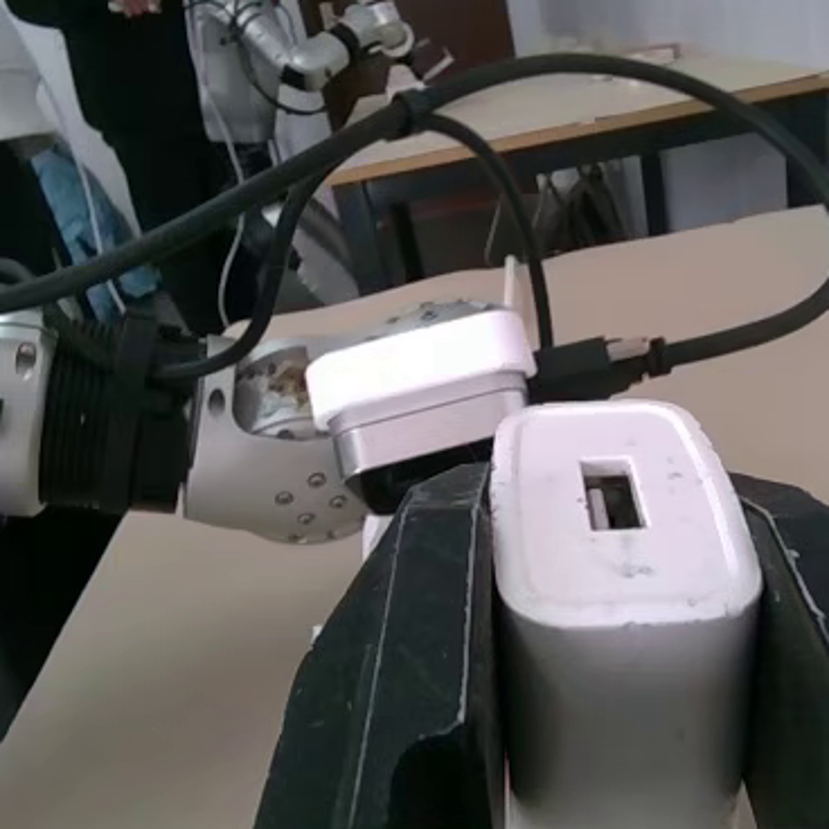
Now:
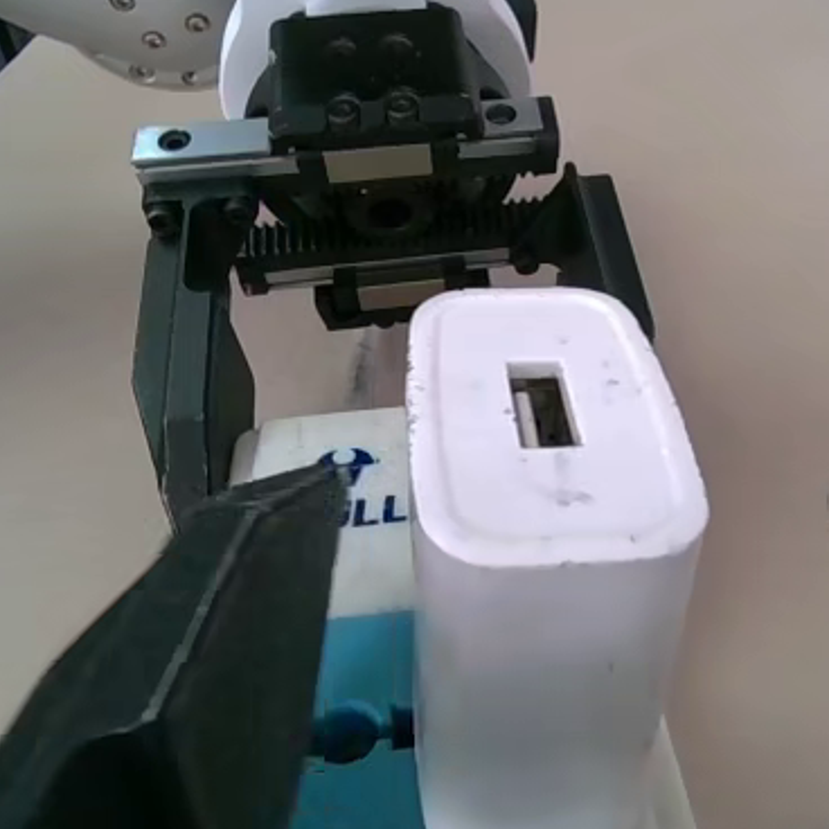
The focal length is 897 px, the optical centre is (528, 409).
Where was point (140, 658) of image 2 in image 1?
on the gripper
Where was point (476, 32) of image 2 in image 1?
hidden
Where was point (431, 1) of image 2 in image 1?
hidden
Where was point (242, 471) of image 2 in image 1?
out of view
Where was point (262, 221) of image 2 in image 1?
hidden
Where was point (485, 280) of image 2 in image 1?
hidden
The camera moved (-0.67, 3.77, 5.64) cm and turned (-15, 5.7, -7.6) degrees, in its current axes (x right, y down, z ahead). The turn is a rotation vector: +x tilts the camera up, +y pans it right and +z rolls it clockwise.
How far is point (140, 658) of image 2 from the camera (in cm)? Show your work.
Same point in image 1: it moves with the camera, so can't triangulate
Depth ~ 6.2 cm
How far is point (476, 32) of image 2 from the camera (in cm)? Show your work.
Same point in image 1: hidden, so can't triangulate
Depth ~ 17.6 cm
